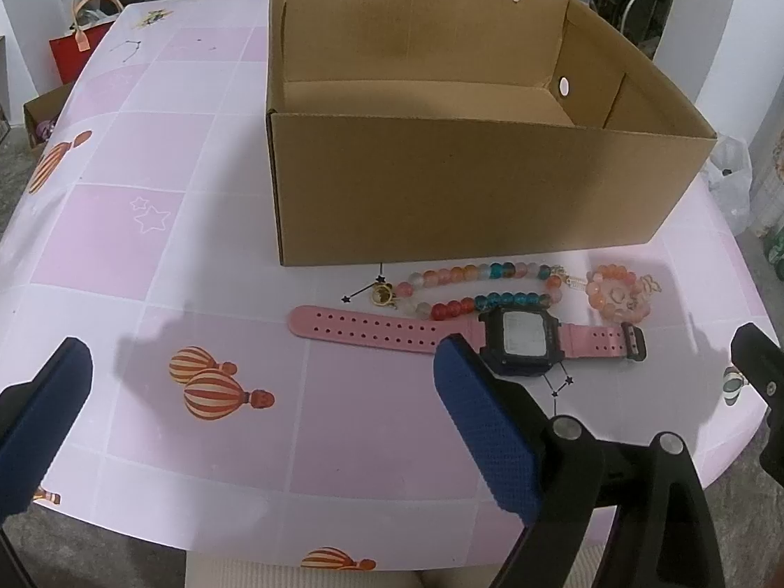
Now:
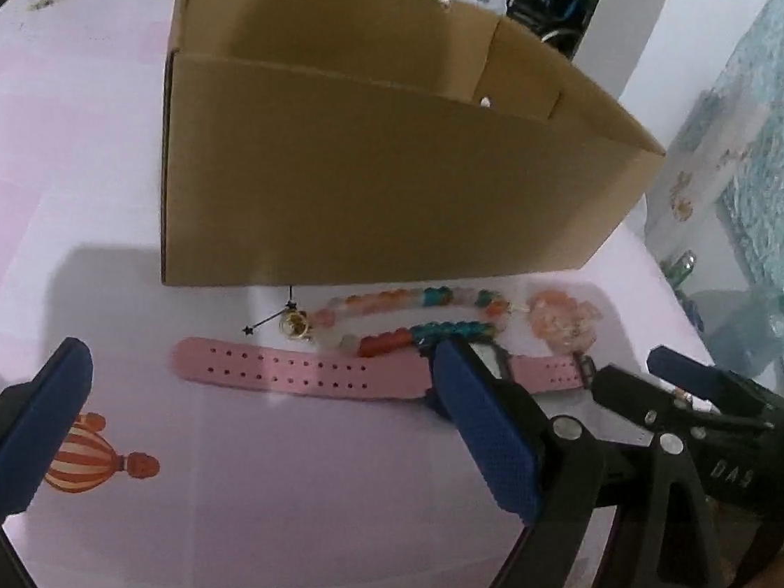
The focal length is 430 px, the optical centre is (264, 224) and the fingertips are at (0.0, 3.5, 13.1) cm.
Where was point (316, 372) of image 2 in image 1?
[395, 331]
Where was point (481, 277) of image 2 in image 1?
[546, 252]
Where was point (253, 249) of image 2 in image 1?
[350, 238]
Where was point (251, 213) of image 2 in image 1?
[342, 212]
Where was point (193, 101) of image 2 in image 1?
[291, 143]
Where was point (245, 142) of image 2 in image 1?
[330, 165]
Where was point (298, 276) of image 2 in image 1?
[387, 255]
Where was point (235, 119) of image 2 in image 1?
[320, 151]
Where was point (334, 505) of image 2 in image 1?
[401, 436]
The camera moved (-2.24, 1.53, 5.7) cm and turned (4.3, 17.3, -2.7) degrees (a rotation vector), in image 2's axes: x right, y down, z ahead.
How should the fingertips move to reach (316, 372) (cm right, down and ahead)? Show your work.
Same point in image 1: (395, 331)
Lens distortion: too large to triangulate
Estimated depth ≈ 17.9 cm
Right of the camera ≈ 2.3 cm
Down from the camera ≈ 6.4 cm
Offset = (right, down, depth) − fingertips = (2.3, 6.4, 17.9) − (0.0, 3.5, 13.1) = (2.3, 2.9, 4.8) cm
Would closing now pinch that exact spot? no
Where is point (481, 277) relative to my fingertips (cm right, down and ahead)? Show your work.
Same point in image 1: (546, 252)
Lens distortion: too large to triangulate
Estimated depth ≈ 24.0 cm
Right of the camera ≈ 13.4 cm
Down from the camera ≈ 3.2 cm
Offset = (right, down, depth) − fingertips = (13.4, 3.2, 24.0) − (0.0, 3.5, 13.1) = (13.4, -0.3, 10.9) cm
Would closing now pinch that exact spot? no
